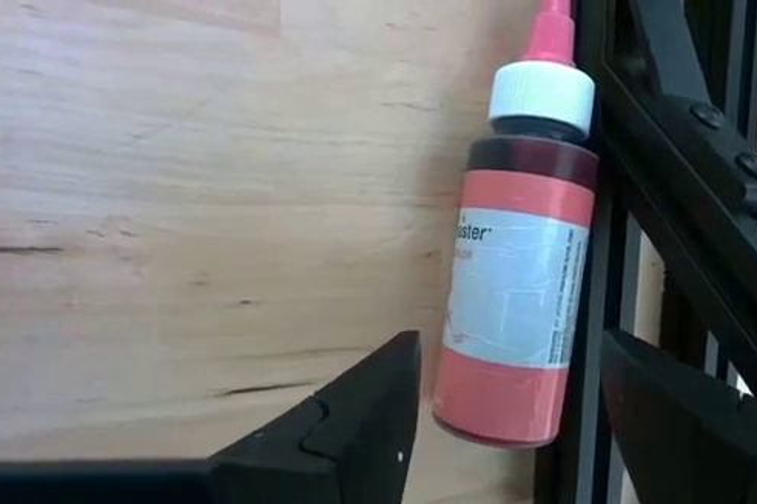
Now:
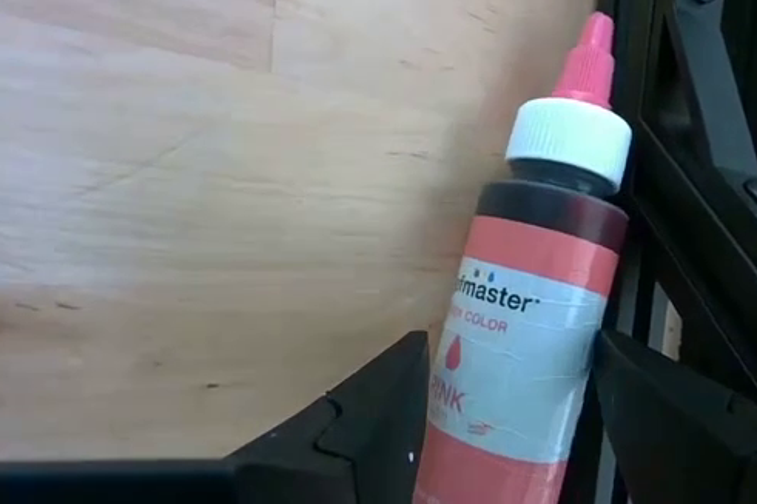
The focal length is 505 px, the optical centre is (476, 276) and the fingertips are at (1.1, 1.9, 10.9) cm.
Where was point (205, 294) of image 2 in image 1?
[238, 225]
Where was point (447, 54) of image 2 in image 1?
[429, 16]
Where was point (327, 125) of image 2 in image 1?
[330, 82]
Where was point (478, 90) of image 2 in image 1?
[459, 46]
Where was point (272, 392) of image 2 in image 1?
[297, 309]
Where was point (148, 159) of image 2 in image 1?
[184, 112]
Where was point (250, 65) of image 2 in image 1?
[261, 32]
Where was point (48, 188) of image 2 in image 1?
[106, 137]
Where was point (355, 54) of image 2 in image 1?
[348, 19]
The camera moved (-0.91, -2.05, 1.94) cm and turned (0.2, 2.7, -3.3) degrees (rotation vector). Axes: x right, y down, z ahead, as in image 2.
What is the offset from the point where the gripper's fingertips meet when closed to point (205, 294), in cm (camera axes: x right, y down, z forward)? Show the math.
Match in image 1: (238, 225)
Lens distortion: small
Corrected for the turn = (238, 225) rotated by (-0.2, -2.7, 3.3) degrees = (212, 211)
Disparity in y = 211 - 294 = -83 px
Pixels from centre = 211 - 276 = -65 px
Depth = (focal length * move down - pixels from centre * move ahead) / disparity = (505 * (-2.05) - (-65) * 1.94) / (-83) = (-1035.25 - (-126.1)) / (-83) = -909.15 / (-83) = 11.0 cm
Right of the camera = (x - centre x) * depth / focal length = (205 - 476) * 11.0 / 505 = -5.9 cm
Down from the camera = (y - centre y) * depth / focal length = (294 - 276) * 11.0 / 505 = 0.4 cm
Offset = (right, down, depth) - fingertips = (-5.9, 0.4, 11.0) - (1.1, 1.9, 10.9) = (-7.0, -1.5, 0.1) cm
Between the fingers? no
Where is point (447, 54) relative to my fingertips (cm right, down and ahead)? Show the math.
Match in image 1: (429, 16)
Lens distortion: small
Corrected for the turn = (429, 16) rotated by (-0.2, -2.7, 3.3) degrees = (420, 14)
Disparity in y = 14 - 54 = -40 px
Pixels from centre = 14 - 276 = -262 px
Depth = (focal length * move down - pixels from centre * move ahead) / disparity = (505 * (-2.05) - (-262) * 1.94) / (-40) = (-1035.25 - (-508.28)) / (-40) = -526.97 / (-40) = 13.2 cm
Right of the camera = (x - centre x) * depth / focal length = (447 - 476) * 13.2 / 505 = -0.8 cm
Down from the camera = (y - centre y) * depth / focal length = (54 - 276) * 13.2 / 505 = -5.8 cm
Offset = (right, down, depth) - fingertips = (-0.8, -5.8, 13.2) - (1.1, 1.9, 10.9) = (-1.9, -7.7, 2.3) cm
Between the fingers? no
